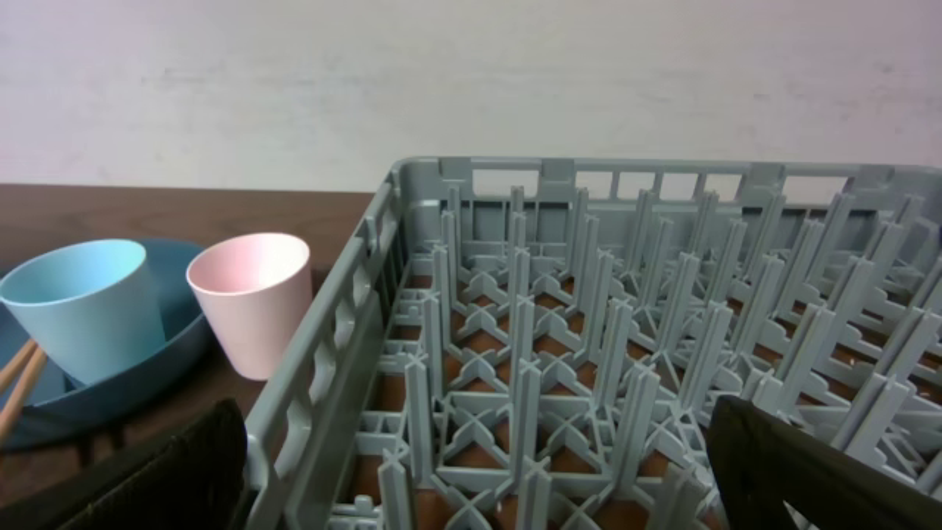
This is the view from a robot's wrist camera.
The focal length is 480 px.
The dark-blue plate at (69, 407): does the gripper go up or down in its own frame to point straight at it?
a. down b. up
a
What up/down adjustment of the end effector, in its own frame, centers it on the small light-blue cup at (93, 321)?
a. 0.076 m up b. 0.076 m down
b
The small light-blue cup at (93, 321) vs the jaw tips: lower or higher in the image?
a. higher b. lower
a
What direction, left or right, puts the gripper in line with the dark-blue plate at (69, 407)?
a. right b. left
b
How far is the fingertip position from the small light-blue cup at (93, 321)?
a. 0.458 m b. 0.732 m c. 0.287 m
c
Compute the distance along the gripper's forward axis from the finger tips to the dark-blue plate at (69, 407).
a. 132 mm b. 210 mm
a
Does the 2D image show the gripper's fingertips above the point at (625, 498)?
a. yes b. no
a
